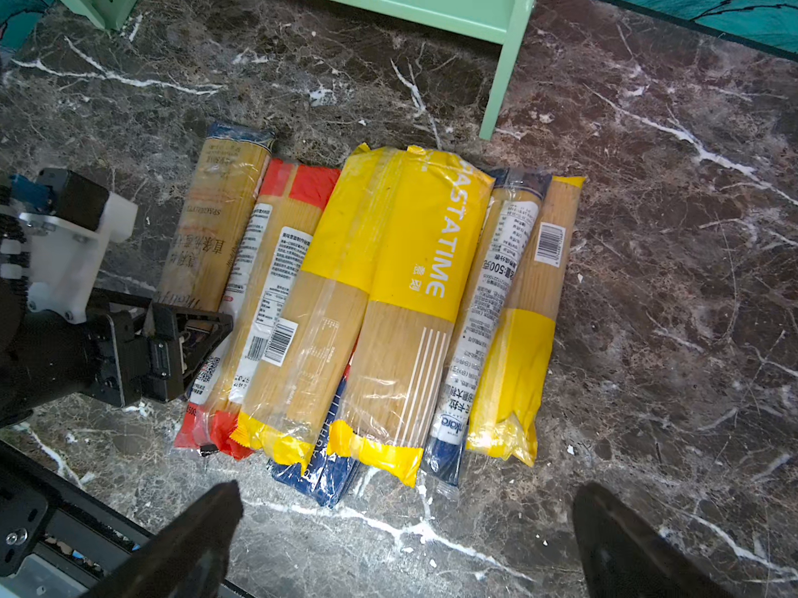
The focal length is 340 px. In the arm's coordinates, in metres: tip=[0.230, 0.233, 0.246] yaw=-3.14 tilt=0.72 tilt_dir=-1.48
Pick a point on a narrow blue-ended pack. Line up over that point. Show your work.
Narrow blue-ended pack: at (330, 474)
Where the gripper would land: (418, 436)
Error right in the picture ≈ -0.075 m
Error up in the picture ≈ -0.032 m
Picture right, in the arm's axes = (cos(yaw), sin(yaw)) = (cos(-3.14), sin(-3.14)) = (-1.000, -0.002)
Picture up, in the arm's axes = (-sin(yaw), cos(yaw)) = (0.002, -1.000)
Move = error right × picture right + error up × picture up = -0.075 × (-1.000, -0.002) + (-0.032) × (0.002, -1.000) = (0.075, 0.032) m
New position = tip + move = (0.230, 0.233) + (0.075, 0.032) = (0.305, 0.265) m
Length of the move = √(0.075² + 0.032²) = 0.082 m
Already lined up (within 0.02 m)? 0.082 ≥ 0.02, so no
